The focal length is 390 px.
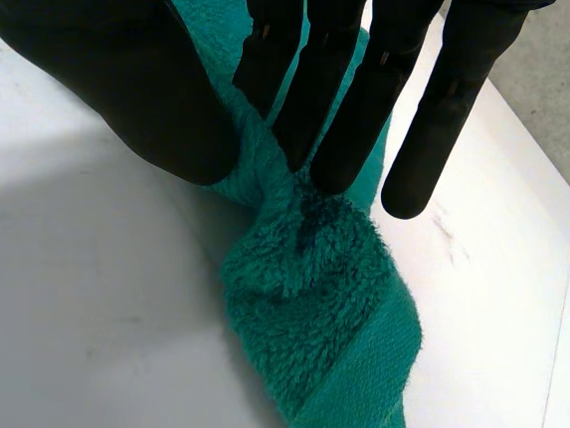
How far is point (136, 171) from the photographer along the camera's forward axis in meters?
0.131

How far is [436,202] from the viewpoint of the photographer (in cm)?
25.7

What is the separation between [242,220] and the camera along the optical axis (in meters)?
0.147

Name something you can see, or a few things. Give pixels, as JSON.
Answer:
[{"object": "towel", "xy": [315, 307]}]

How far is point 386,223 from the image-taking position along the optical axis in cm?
21.3

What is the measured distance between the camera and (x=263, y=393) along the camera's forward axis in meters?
0.126

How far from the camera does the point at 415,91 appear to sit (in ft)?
1.165

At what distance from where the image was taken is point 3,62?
120mm
